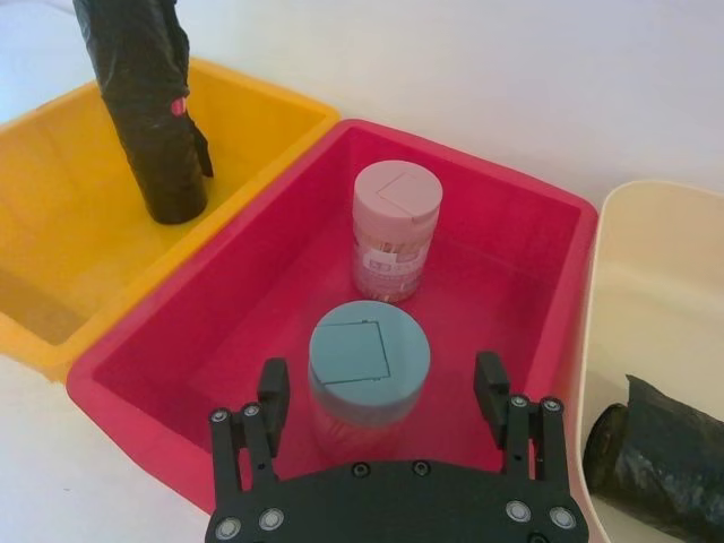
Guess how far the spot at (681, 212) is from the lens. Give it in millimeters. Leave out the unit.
285
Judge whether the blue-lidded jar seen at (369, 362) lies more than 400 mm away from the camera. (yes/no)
No
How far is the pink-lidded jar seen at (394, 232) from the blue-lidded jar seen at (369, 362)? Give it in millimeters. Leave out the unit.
89
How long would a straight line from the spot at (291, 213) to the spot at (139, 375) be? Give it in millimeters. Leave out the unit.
126
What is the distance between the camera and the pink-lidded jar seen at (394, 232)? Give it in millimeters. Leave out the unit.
241
